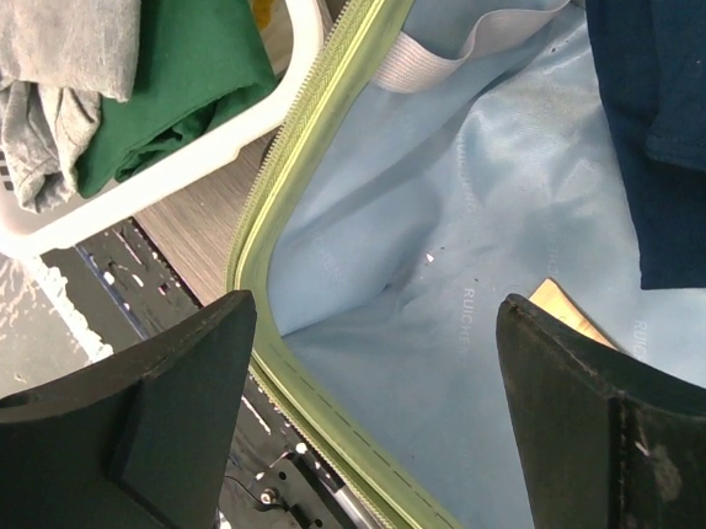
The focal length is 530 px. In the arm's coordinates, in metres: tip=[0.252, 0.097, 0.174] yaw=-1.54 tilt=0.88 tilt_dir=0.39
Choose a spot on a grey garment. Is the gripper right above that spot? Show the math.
Grey garment: at (31, 5)
Spot straight below the gripper: (489, 254)
Gap right in the picture ≈ -0.217 m
Gap up in the picture ≈ 0.132 m
Picture right, in the arm's axes = (cos(yaw), sin(yaw)) = (cos(-1.54), sin(-1.54)) = (0.031, -1.000)
Picture up, in the arm's axes = (-sin(yaw), cos(yaw)) = (1.000, 0.031)
Move = gap right × picture right + gap up × picture up = -0.217 × (0.031, -1.000) + 0.132 × (1.000, 0.031) = (0.125, 0.221) m
Target = tip + move = (0.252, 0.097) + (0.125, 0.221) = (0.377, 0.318) m
Distance to move = √(0.125² + 0.221²) = 0.254 m
Lined up (within 0.02 m)? 0.254 ≥ 0.02, so no
